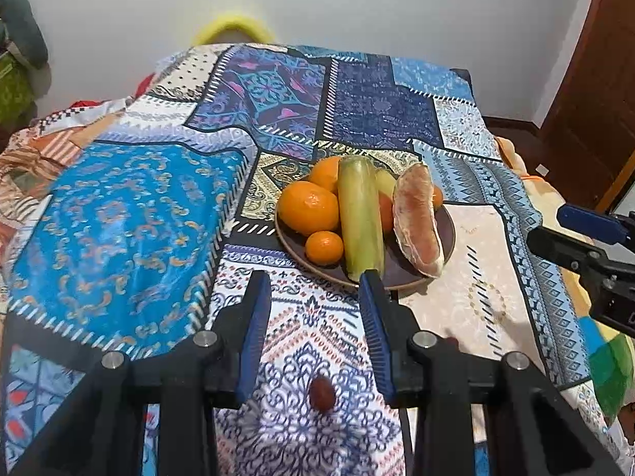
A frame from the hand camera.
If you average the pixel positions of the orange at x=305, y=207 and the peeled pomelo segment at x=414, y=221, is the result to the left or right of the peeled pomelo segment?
Left.
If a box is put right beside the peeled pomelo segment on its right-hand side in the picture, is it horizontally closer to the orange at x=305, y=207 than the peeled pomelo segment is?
No.
